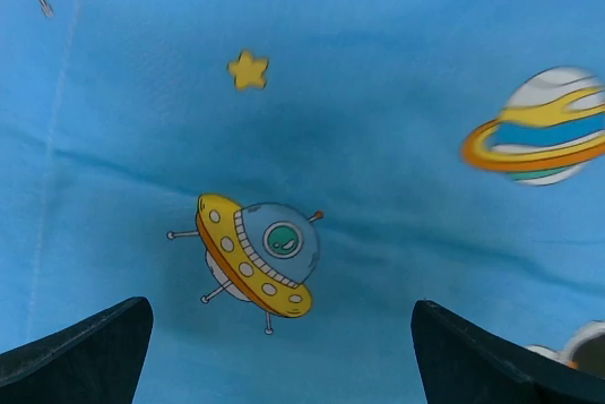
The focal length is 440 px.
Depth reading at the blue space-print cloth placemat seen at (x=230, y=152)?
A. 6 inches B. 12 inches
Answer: A
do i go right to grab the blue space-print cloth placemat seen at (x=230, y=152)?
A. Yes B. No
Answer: B
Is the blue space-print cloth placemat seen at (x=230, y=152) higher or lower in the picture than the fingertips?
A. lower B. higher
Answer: B
